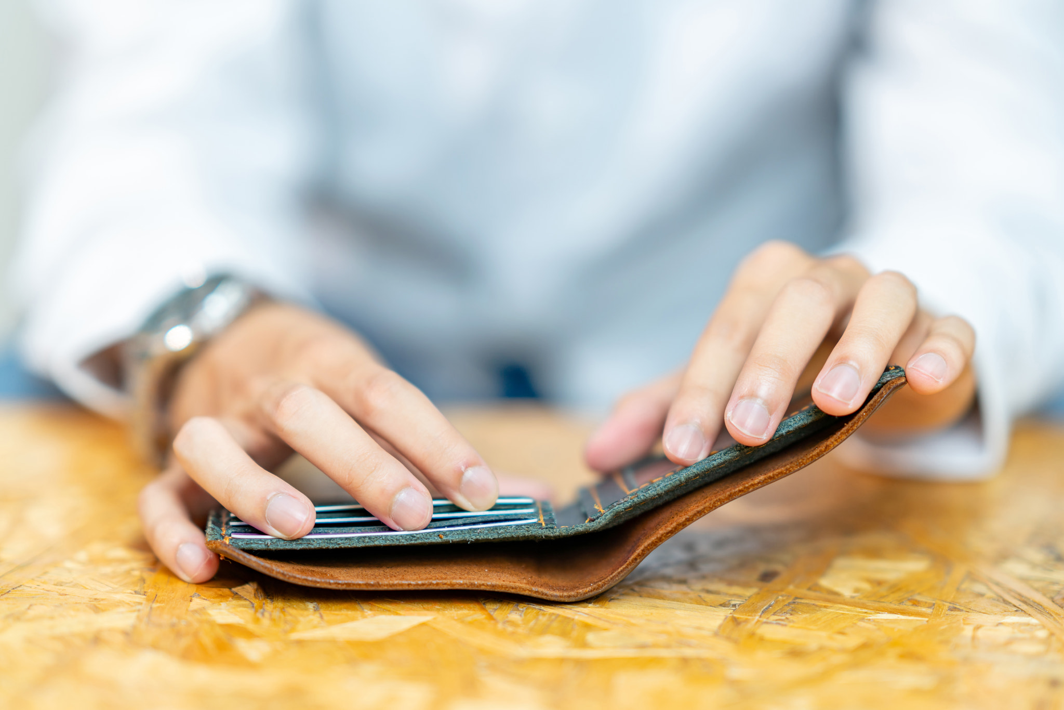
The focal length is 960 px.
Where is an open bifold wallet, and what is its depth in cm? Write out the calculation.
Location: (536, 526)
Endpoints: (217, 552), (903, 382)
Apparent span = sqrt((903 - 217)**2 + (552 - 382)**2) = 707 px
Physical span ~ 18.0 cm
Distance from the camera = focal length * physical span / apparent span = 960 * 18.0 / 707 = 24.4 cm
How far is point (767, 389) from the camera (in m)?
0.248
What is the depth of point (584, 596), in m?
0.242
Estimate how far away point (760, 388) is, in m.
0.248
